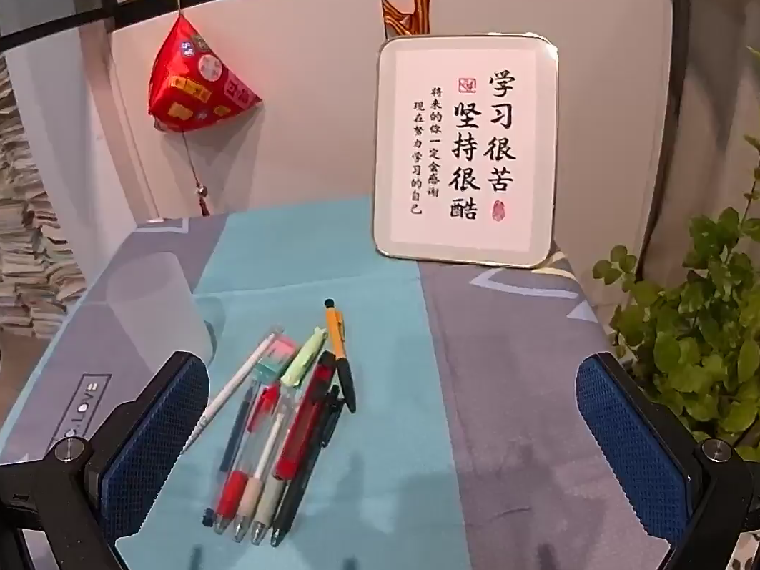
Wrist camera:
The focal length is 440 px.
The width across the framed calligraphy board works out to 0.19 m.
